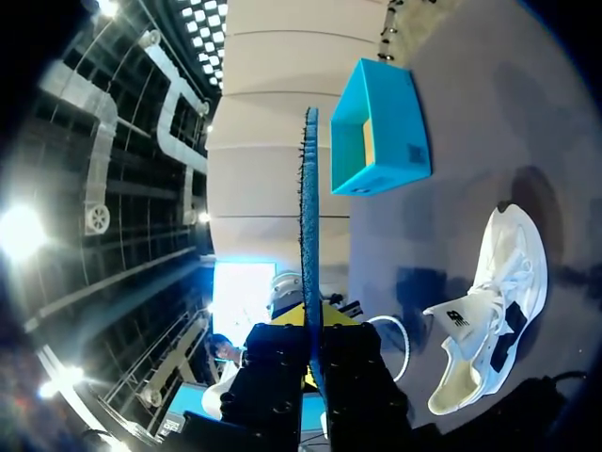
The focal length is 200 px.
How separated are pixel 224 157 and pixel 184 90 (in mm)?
4753

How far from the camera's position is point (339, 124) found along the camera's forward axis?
0.688m

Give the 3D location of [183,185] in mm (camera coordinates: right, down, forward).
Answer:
(-3962, -1390, 4947)

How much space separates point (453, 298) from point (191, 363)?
774.8cm

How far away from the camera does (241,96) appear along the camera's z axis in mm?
1721

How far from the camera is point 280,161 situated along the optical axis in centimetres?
173.5

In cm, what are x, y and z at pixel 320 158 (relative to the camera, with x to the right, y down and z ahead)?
(5.3, -68.5, 176.7)

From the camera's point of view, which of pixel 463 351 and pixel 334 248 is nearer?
pixel 463 351

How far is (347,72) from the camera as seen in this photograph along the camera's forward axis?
166.6 centimetres

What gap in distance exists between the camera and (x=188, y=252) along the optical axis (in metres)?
5.443

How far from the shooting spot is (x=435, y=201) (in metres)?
0.356

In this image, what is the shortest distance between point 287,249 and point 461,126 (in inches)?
73.73

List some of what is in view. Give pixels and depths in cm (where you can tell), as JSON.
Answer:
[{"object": "shoe", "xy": [489, 301]}, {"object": "box", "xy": [381, 127], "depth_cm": 33.4}]

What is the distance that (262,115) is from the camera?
169.6 cm

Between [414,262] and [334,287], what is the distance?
1753 millimetres

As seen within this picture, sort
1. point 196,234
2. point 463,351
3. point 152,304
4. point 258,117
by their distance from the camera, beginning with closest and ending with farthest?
point 463,351 < point 258,117 < point 152,304 < point 196,234

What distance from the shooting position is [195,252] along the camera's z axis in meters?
5.816

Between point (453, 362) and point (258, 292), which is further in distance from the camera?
point (258, 292)
